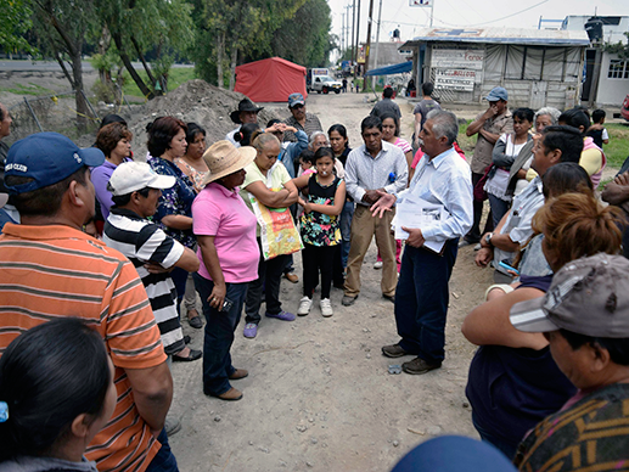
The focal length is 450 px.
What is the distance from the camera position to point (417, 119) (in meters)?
8.55

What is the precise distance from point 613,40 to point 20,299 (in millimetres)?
31910

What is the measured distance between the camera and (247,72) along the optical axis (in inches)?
1100

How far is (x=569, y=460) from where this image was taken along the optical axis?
1.15 m

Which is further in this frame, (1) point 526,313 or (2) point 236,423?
(2) point 236,423

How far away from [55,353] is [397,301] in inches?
127

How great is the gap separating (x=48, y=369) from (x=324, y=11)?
3742 centimetres

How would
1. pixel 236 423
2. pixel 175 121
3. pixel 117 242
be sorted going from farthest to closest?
pixel 175 121, pixel 236 423, pixel 117 242

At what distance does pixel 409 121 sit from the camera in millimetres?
20475

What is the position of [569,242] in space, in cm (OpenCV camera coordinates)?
(99, 3, 171)

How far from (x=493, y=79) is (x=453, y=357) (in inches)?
876

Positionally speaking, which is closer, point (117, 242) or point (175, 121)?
point (117, 242)

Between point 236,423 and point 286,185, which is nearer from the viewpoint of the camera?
point 236,423

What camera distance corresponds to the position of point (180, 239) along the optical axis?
12.7 feet

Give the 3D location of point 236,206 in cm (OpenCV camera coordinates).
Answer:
(-58, -22, 335)

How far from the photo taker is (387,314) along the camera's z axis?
5.05 meters

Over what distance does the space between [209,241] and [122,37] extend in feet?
57.1

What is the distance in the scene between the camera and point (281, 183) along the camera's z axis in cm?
448

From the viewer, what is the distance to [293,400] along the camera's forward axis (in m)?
3.63

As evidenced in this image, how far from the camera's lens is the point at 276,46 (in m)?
32.3

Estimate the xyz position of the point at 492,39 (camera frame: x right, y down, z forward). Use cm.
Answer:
(877, -969, 2185)

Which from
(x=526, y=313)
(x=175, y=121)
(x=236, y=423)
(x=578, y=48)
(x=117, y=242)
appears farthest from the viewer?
(x=578, y=48)

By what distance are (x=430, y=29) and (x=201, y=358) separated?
23.9 meters
